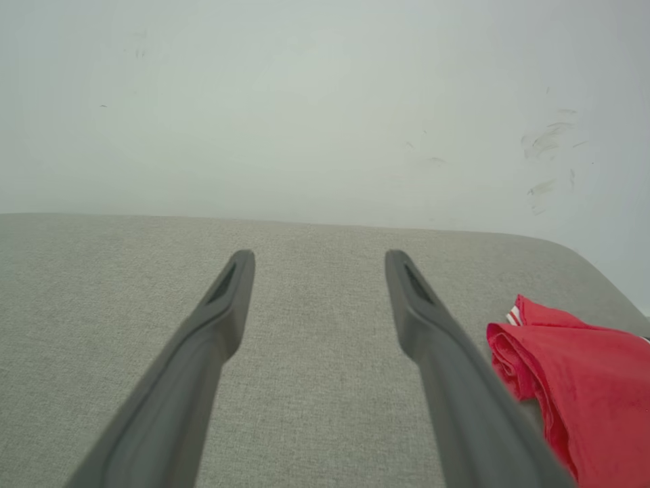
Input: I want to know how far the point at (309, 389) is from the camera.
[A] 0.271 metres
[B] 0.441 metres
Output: A
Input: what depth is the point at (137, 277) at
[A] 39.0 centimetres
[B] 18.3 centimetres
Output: A
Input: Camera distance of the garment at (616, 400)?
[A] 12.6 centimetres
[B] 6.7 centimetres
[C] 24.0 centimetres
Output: C
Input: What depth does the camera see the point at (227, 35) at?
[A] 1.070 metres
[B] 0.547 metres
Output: B
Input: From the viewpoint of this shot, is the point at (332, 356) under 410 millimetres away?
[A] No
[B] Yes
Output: B
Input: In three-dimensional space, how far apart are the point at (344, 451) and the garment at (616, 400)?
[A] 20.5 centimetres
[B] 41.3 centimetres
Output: A
